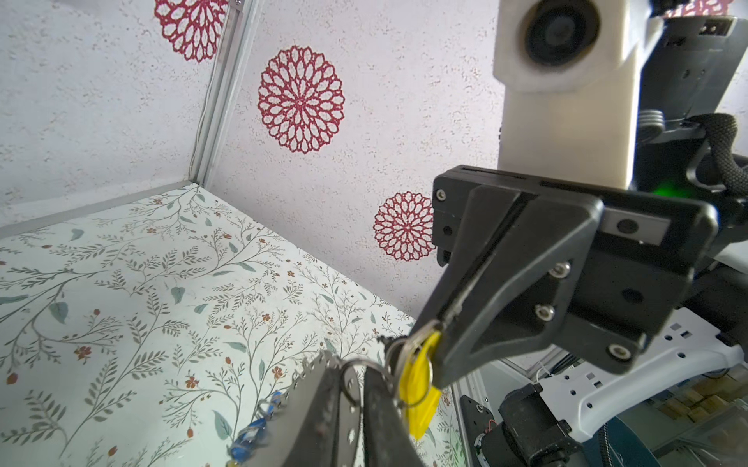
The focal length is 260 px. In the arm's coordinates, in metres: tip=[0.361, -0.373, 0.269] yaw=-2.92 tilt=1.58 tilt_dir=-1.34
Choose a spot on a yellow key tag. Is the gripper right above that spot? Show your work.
Yellow key tag: at (420, 387)
Going straight down, the gripper lands: below the picture
Offset right in the picture ~ 0.016 m
Offset up in the picture ~ -0.009 m, ignoring height (the point only appears above the landing spot because of the viewpoint)
Picture right, in the arm's axes = (cos(yaw), sin(yaw)) = (cos(-2.92), sin(-2.92)) = (-0.976, -0.220)
Picture up, in the arm's axes = (-sin(yaw), cos(yaw)) = (0.220, -0.976)
Move = offset right * picture right + offset up * picture up = 0.016 * (-0.976, -0.220) + (-0.009) * (0.220, -0.976) = (-0.018, 0.005) m
New position = tip + move = (0.361, -0.373) + (-0.018, 0.005) = (0.343, -0.368) m
Length of the move = sqrt((-0.018)**2 + 0.005**2) = 0.019 m
Lined up (within 0.02 m)? 0.019 < 0.02, so yes
